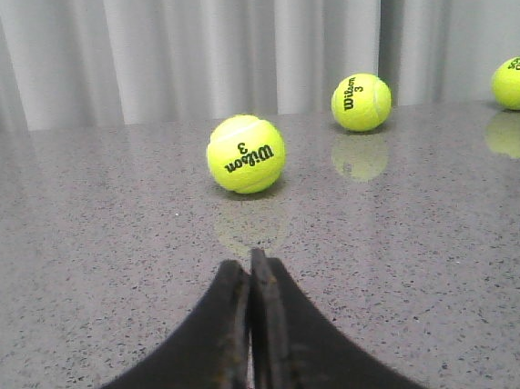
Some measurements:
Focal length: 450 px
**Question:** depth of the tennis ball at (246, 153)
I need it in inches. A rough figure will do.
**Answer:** roughly 14 in

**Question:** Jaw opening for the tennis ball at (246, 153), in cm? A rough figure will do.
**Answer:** roughly 7 cm

